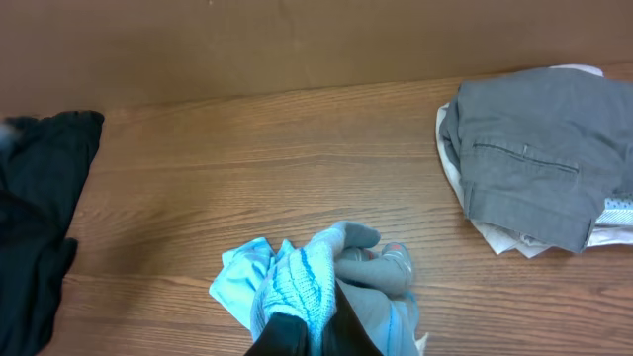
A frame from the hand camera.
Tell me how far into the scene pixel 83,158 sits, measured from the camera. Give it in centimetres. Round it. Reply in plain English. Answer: Pixel 83,158 sits about 69 cm away.
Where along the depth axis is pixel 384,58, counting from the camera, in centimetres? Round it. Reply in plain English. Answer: Close to 57 cm.
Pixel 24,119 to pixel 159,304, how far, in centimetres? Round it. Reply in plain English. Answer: Best guess: 61 cm.
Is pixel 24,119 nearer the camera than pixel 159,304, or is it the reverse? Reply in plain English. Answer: Pixel 159,304 is closer.
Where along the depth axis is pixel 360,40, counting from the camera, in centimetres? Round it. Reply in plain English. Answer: The camera is 53 cm from pixel 360,40.
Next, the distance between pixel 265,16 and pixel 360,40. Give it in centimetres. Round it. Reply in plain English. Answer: It comes to 16 cm.
